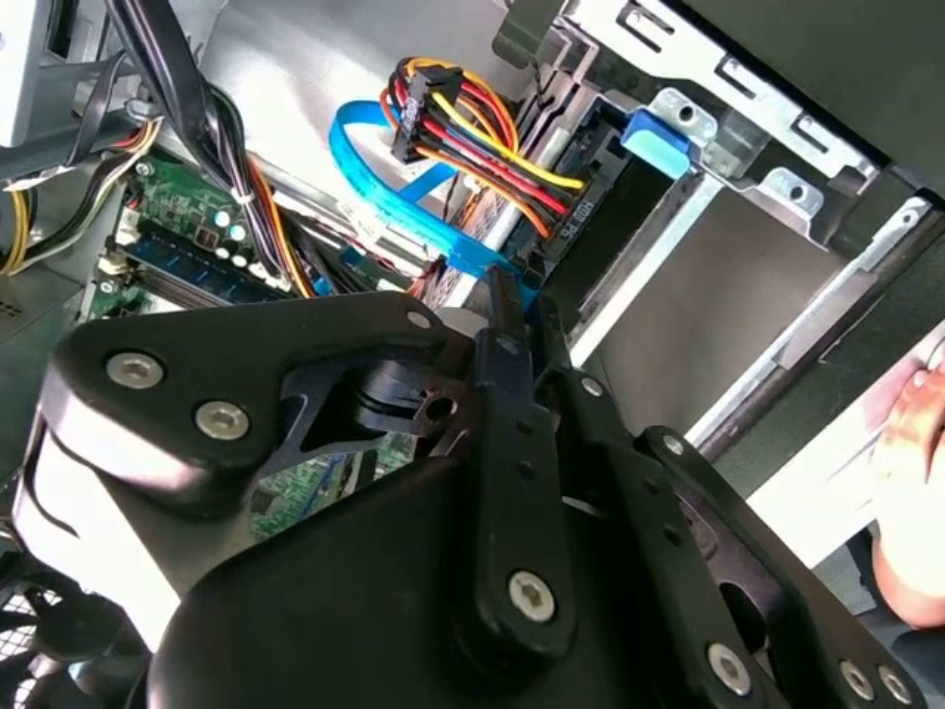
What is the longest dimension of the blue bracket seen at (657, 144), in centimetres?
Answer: 1.7 cm
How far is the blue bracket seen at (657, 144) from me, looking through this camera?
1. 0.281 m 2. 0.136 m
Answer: 2
